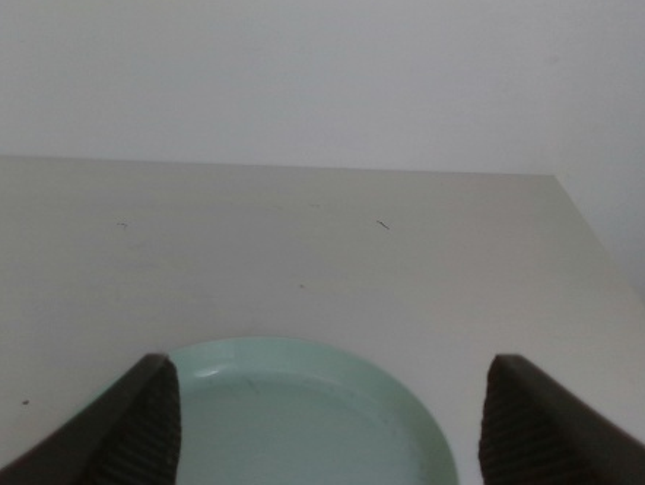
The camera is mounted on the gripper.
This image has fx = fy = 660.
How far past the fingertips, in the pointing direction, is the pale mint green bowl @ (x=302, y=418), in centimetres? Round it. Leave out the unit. 18
